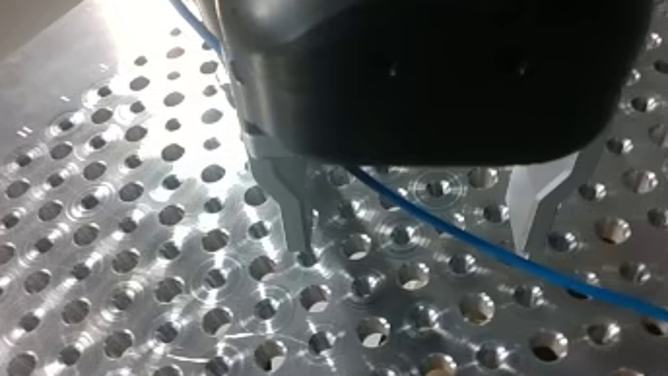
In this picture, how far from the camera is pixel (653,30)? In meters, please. approx. 0.207 m
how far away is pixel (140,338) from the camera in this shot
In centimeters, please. approx. 17.0 cm
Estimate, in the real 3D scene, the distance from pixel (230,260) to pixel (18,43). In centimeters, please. approx. 17.1 cm
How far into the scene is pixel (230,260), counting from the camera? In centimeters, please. approx. 18.1 cm
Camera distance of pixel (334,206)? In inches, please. approx. 7.3 in
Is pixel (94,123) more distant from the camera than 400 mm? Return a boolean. false
